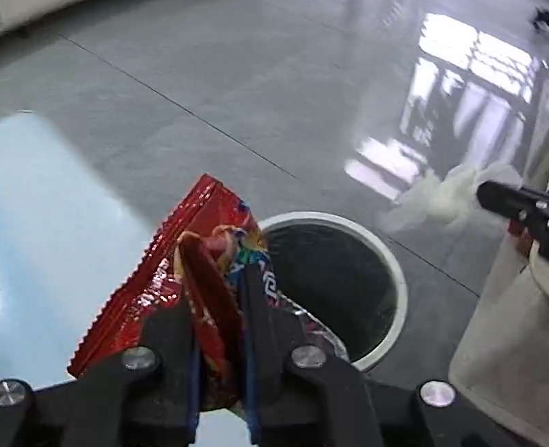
In this image, the depth of pixel (532, 42) is roughly 179 cm.
Relative to the camera, pixel (543, 119) sits at a depth of 93 cm.
As for pixel (432, 124) and pixel (337, 0), the farther away is pixel (337, 0).
In the real scene, pixel (432, 124) and pixel (337, 0) are separated by 100 cm, point to point.
Ranking pixel (82, 79) and pixel (101, 17) by depth, the farther comes out as pixel (101, 17).
Pixel (497, 91) is at a depth of 139 cm.
